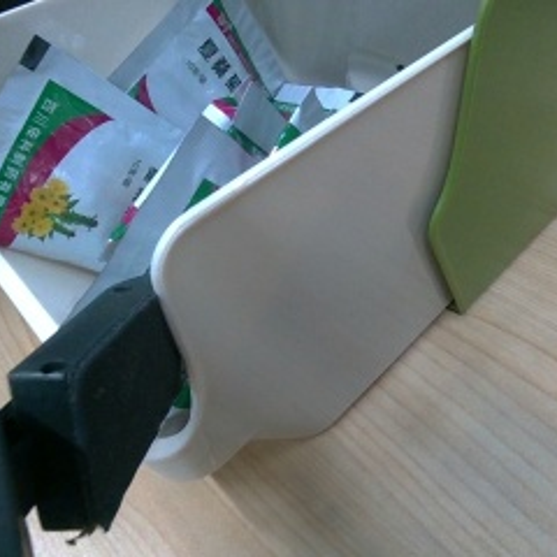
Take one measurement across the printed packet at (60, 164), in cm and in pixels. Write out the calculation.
True span ≈ 6.4 cm
Edges: (10, 247), (110, 84)
Span in the image = √((110 - 10)² + (247 - 84)²) = 191 px
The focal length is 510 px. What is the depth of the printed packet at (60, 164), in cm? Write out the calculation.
Distance = focal length × true span / span in the image = 510 × 6.4 / 191 = 17.1 cm
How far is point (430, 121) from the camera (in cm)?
12.2
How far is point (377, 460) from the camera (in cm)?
16.7
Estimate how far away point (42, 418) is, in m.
0.062
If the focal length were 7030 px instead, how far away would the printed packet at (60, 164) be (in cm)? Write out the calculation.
Distance = focal length × true span / span in the image = 7030 × 6.4 / 191 = 235.6 cm
